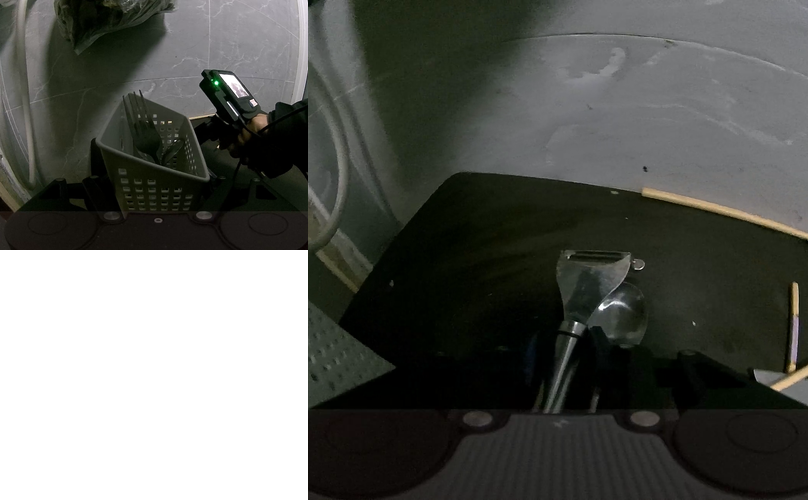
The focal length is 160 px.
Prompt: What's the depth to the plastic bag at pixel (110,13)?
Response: Estimated at 7.7 inches.

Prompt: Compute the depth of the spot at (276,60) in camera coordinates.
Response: Roughly 21.8 inches from the viewpoint.

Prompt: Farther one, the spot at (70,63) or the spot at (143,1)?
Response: the spot at (70,63)

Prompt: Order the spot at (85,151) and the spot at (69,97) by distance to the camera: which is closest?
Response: Looks like the spot at (69,97).

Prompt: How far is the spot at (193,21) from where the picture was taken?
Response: Roughly 14.7 inches.

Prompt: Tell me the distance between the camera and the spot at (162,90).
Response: 17.5 inches, roughly.

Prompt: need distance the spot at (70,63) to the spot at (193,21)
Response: I'd say 13.9 inches.

